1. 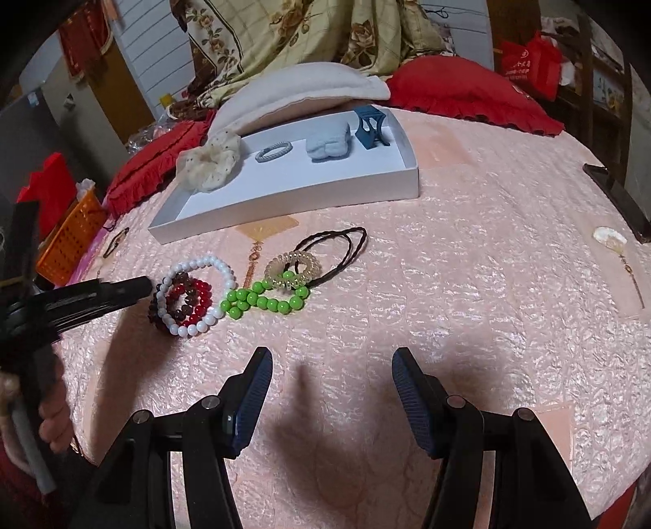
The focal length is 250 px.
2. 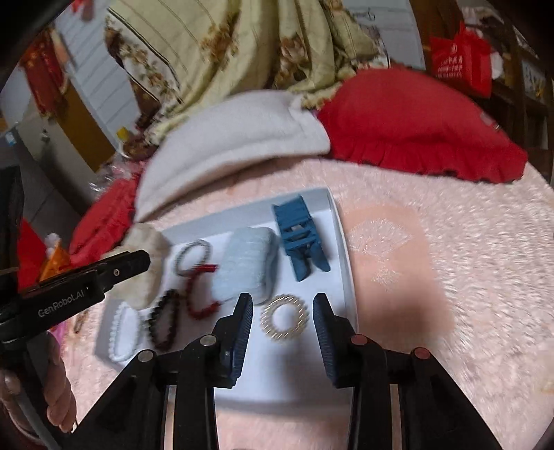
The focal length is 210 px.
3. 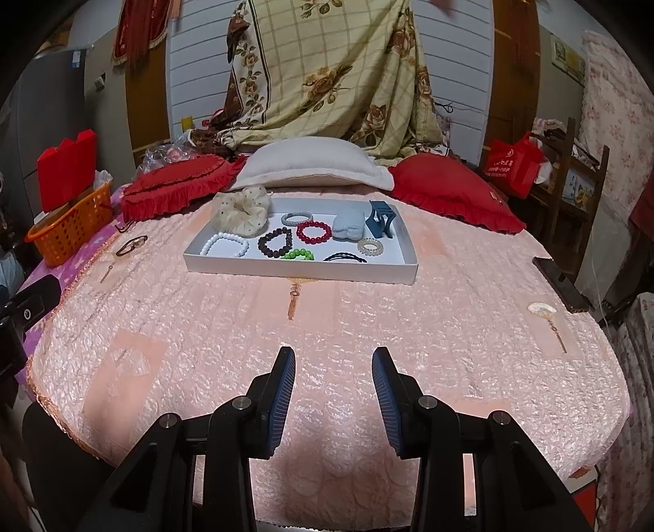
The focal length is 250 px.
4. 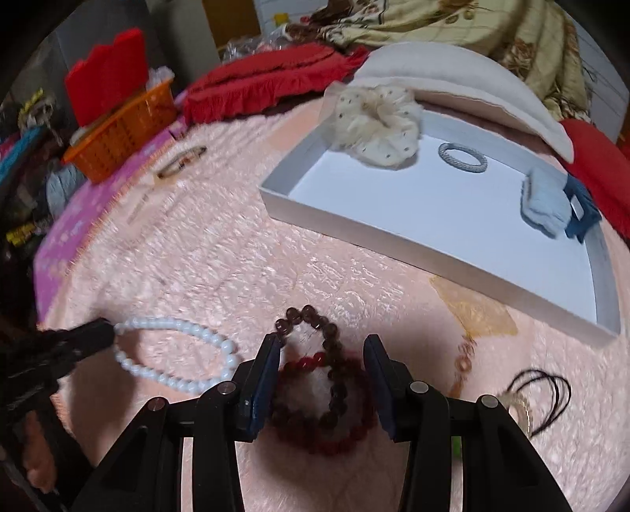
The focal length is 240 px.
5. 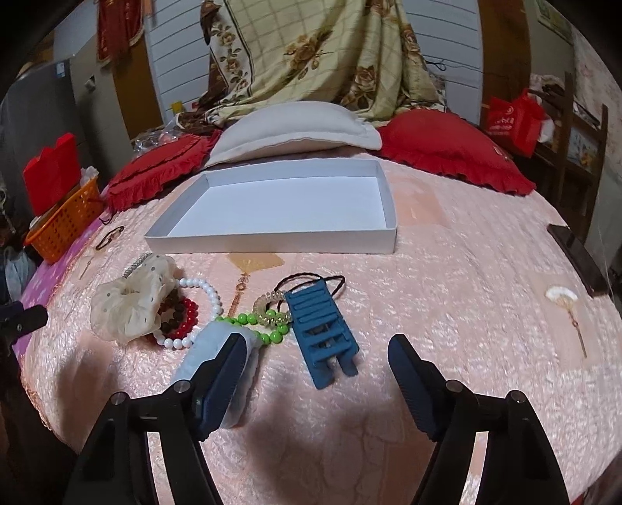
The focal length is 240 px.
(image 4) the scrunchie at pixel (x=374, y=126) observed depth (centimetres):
20
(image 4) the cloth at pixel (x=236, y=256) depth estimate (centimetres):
18
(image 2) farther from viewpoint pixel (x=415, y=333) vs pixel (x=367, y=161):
pixel (x=367, y=161)
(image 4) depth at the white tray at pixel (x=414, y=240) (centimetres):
14
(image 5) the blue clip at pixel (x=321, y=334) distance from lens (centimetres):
14
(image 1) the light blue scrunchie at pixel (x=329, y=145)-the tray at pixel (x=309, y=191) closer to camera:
tray
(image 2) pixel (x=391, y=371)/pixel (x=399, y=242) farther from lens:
pixel (x=399, y=242)
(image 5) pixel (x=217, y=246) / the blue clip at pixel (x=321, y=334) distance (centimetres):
19
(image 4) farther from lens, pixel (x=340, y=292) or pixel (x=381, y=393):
pixel (x=340, y=292)
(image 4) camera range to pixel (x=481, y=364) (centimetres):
12
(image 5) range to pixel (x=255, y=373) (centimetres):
17
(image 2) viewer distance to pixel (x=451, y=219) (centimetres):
17
